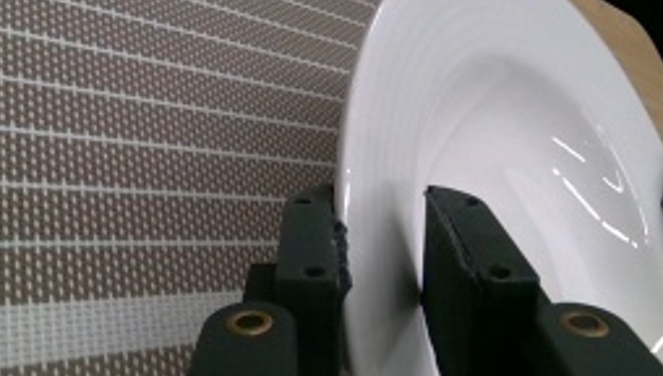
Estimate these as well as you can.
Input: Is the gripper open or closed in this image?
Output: Partly open, around the rim.
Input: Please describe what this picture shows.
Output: A black two-fingered gripper is positioned with its fingers on either side of the rim of a glossy white dish, which rests beside or upon a brown and white striped woven mat.
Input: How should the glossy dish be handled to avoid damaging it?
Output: Grip the rim gently and keep it level.
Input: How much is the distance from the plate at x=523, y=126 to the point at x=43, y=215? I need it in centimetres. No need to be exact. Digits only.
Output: 15
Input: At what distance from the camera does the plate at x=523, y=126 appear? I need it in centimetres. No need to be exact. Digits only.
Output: 19
